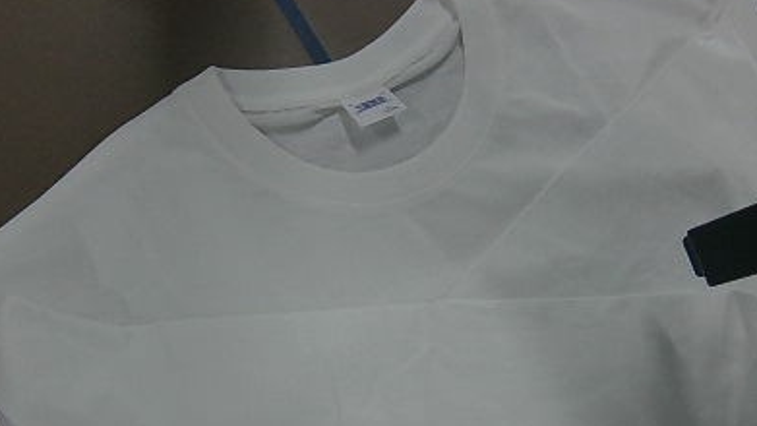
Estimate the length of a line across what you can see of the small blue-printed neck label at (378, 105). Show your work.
Actual size: about 3.1 cm
Opposite edges: (348, 115), (398, 100)
Size in the image = sqrt((398 - 348)^2 + (115 - 100)^2) = 52 px
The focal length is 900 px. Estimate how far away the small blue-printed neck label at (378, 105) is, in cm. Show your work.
Distance = focal length * actual size / size in the image = 900 * 3.1 / 52 = 53.7 cm
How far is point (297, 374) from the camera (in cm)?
45.1
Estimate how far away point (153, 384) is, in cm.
43.8
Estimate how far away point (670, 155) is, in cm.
53.1
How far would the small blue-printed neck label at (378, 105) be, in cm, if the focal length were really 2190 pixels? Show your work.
Distance = focal length * actual size / size in the image = 2190 * 3.1 / 52 = 130.6 cm
